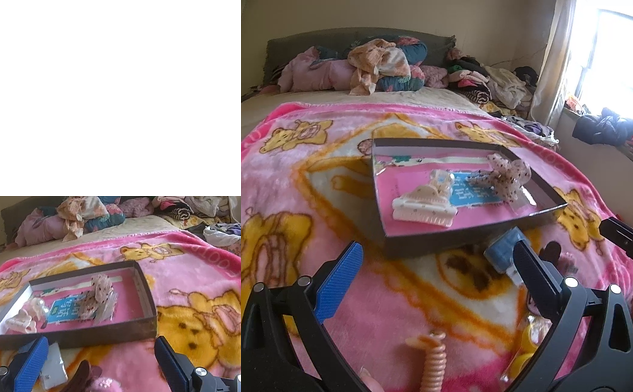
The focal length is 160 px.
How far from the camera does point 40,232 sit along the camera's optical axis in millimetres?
1254

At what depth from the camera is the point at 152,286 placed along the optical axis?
0.35m

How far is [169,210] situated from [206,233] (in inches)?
17.94

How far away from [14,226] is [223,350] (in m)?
2.55

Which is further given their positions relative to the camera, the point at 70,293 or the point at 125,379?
the point at 70,293

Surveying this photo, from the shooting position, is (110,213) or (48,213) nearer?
(110,213)

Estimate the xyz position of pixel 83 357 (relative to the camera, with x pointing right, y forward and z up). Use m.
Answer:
(-0.052, 0.216, -0.092)

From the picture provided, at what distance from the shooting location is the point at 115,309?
300 mm

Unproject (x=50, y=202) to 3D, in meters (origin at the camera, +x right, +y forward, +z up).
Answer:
(-0.882, 1.740, 1.219)

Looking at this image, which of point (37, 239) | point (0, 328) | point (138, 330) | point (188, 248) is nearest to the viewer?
point (138, 330)

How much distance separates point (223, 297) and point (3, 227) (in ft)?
9.59

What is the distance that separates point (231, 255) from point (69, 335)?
1.408 feet

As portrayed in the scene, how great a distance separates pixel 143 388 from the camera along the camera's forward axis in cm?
16.7

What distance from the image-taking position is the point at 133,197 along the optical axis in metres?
1.72

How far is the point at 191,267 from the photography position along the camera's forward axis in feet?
1.31

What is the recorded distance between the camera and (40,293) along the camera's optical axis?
16.22 inches

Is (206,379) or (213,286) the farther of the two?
(213,286)

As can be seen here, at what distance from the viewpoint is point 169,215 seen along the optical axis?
142.4cm

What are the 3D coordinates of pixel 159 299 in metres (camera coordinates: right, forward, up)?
(0.075, 0.307, -0.011)

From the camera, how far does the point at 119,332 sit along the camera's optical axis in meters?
0.22

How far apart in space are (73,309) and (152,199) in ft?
5.54

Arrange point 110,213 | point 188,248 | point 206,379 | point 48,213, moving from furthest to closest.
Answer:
point 48,213
point 110,213
point 188,248
point 206,379

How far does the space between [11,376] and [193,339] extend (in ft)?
0.73
